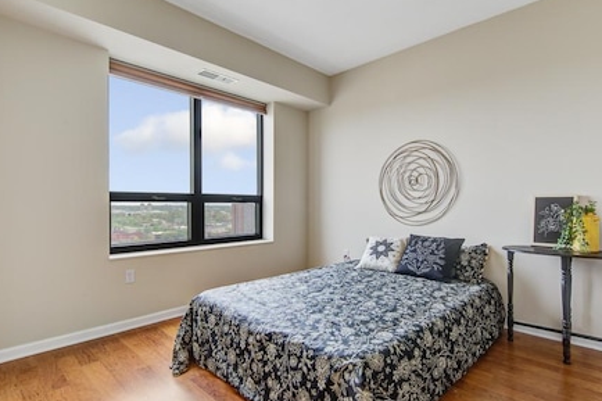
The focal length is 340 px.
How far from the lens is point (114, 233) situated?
3048 mm

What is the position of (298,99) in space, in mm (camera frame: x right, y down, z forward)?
(-11, -1164, 4074)

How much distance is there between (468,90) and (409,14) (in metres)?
0.84

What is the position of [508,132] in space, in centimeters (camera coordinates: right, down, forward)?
(177, -57, 287)

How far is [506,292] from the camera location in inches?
110

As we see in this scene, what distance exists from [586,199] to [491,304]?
1034 mm

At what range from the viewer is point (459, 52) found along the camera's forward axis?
3.18 m

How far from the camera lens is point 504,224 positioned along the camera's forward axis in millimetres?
2851

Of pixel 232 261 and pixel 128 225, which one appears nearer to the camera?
pixel 128 225

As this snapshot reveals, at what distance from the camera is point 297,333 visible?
5.53 ft

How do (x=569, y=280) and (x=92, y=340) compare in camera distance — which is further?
(x=92, y=340)

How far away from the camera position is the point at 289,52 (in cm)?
368

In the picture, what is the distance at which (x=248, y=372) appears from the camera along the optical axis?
1812 millimetres

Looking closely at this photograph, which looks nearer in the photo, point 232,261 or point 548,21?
point 548,21

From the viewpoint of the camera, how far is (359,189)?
3951 mm

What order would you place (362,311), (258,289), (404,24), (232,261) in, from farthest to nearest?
1. (232,261)
2. (404,24)
3. (258,289)
4. (362,311)

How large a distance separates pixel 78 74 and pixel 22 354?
81.4 inches

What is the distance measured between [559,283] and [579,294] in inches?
5.4

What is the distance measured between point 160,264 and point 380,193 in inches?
92.0

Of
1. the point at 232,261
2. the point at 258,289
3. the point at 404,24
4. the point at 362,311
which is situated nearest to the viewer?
the point at 362,311

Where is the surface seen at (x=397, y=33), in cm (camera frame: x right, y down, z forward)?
(91, -154, 327)

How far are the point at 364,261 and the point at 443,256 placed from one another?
735 millimetres

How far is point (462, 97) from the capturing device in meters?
3.14
